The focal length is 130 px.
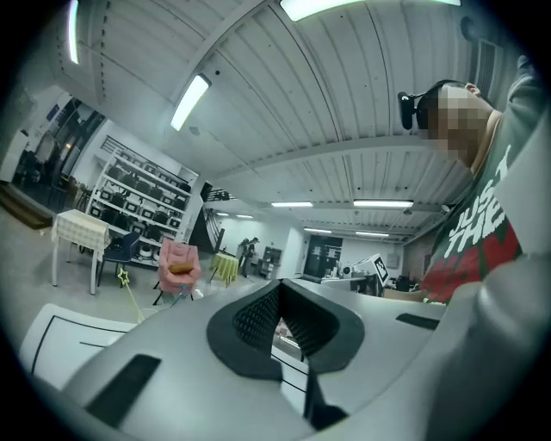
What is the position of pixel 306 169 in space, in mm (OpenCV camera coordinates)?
(600, -1042, 2604)

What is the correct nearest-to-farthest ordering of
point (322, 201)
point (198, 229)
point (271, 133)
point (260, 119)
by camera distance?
point (260, 119) < point (271, 133) < point (322, 201) < point (198, 229)

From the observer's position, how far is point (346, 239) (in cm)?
547.2

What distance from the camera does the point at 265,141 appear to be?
7.002ft

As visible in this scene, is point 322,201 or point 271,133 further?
point 322,201

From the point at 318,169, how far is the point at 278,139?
3.342 feet

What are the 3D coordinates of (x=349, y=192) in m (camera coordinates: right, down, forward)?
(1.775, -0.645, 2.921)

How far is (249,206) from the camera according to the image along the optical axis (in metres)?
4.96

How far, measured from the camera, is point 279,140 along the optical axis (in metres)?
2.05

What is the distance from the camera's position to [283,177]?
313.1 centimetres

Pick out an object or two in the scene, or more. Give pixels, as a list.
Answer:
- yellow star (124, 275)

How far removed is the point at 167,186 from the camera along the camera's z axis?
7.802 ft

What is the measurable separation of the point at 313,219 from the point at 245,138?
4.32 metres

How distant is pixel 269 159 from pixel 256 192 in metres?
1.99

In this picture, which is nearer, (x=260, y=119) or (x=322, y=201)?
(x=260, y=119)

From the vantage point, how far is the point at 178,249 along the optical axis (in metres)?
1.88

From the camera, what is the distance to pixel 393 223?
372.6cm

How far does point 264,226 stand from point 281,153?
11.777 ft
